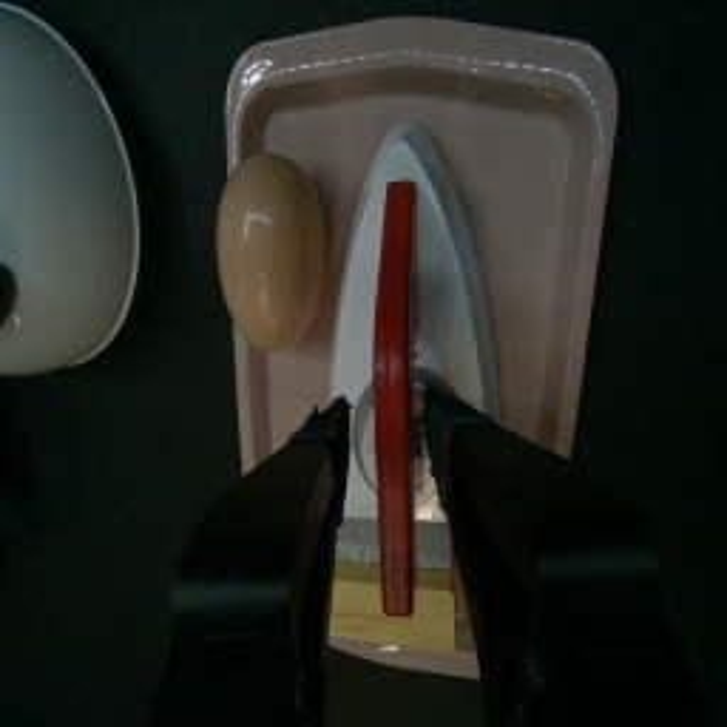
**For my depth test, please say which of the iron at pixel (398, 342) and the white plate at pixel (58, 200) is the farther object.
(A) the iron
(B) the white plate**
B

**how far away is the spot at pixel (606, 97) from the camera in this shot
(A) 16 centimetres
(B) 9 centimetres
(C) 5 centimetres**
A

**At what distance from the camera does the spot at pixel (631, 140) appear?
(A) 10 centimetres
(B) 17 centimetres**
B

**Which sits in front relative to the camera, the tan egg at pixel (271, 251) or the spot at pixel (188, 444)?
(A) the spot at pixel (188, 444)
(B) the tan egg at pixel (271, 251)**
B

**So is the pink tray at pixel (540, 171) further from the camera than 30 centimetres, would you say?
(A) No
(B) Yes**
A

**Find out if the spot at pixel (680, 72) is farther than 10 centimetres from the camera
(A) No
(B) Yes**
B

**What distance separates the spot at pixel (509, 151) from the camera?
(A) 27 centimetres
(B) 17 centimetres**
B

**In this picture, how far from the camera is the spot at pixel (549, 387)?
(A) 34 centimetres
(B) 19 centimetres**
B

